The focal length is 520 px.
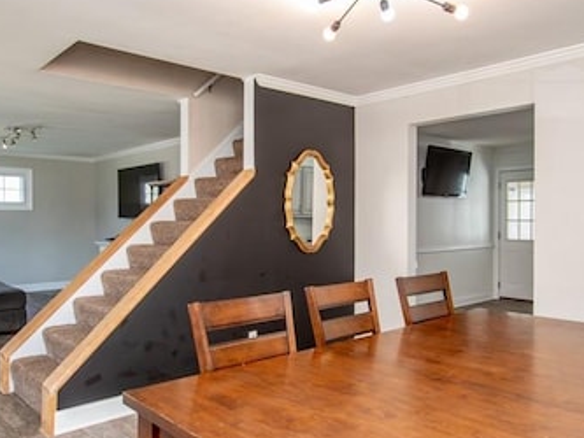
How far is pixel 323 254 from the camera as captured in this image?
14.6 feet

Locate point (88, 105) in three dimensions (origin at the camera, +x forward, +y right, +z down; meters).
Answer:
(5.07, -2.00, -1.11)

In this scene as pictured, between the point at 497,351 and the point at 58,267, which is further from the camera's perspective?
the point at 58,267

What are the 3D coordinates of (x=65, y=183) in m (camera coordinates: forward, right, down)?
(9.16, -3.99, -0.64)

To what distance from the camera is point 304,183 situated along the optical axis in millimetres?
4328

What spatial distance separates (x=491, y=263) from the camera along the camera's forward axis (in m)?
7.71

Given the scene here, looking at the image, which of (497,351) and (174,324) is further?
(174,324)

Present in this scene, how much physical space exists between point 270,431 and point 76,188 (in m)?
8.98

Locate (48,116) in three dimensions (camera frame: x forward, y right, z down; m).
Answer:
(5.59, -2.64, -1.11)

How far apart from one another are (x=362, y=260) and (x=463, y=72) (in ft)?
5.81

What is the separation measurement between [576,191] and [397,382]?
2400mm

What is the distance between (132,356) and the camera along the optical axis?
11.2 ft

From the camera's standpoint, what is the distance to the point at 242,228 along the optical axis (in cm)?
393

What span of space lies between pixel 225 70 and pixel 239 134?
1322mm

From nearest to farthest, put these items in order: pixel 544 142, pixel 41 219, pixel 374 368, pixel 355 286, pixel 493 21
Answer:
pixel 374 368 → pixel 355 286 → pixel 493 21 → pixel 544 142 → pixel 41 219

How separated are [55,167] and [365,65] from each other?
7128 millimetres

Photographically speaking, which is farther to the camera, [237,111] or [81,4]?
[237,111]

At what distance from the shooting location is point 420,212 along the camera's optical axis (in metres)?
6.60

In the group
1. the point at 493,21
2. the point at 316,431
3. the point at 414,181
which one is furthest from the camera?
the point at 414,181

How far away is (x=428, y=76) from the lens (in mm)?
3921

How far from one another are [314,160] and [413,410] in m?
3.16

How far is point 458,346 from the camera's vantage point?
6.58 ft

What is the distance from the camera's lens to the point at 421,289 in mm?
2551
